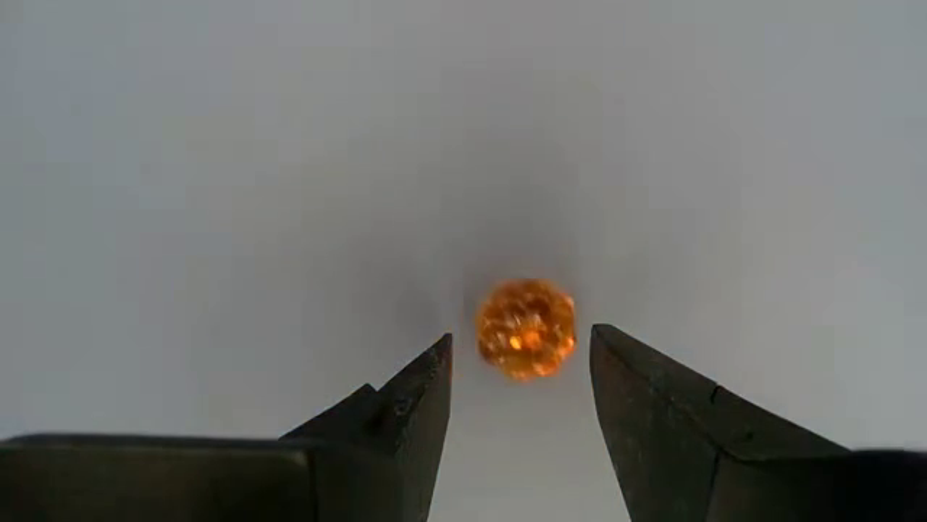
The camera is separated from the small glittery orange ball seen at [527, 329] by 10.9 cm.
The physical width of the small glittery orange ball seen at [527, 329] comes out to 2.4 cm.
